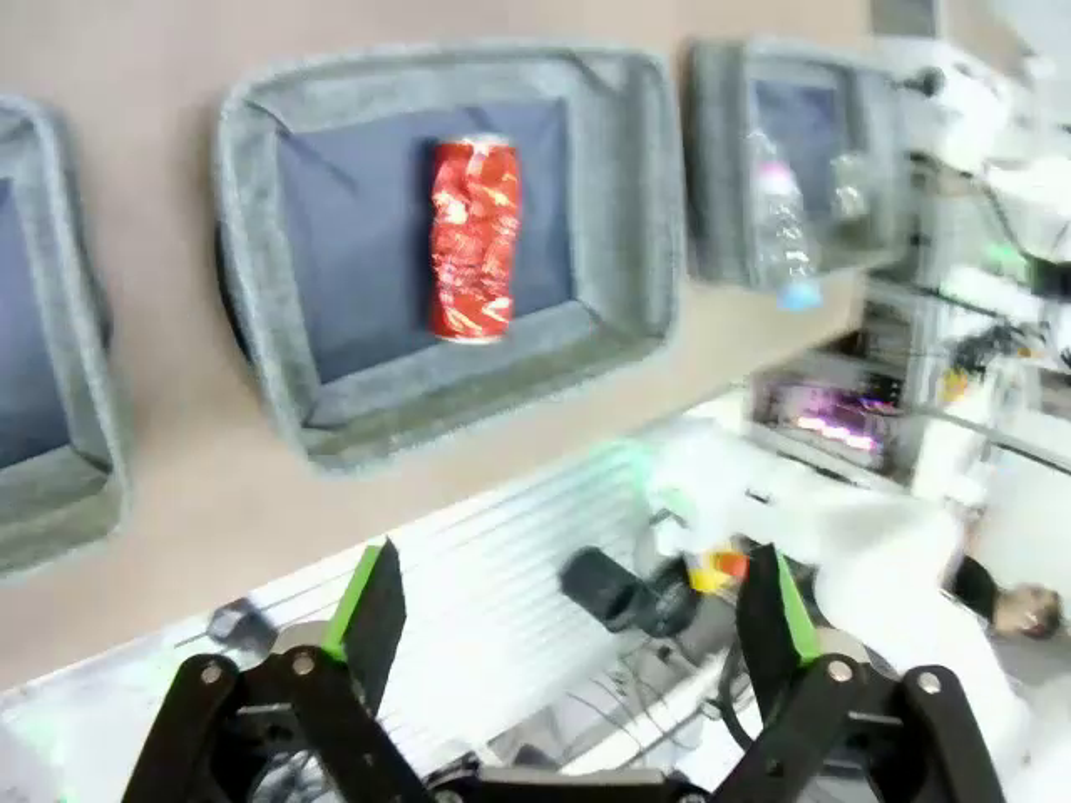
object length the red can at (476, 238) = 13 cm
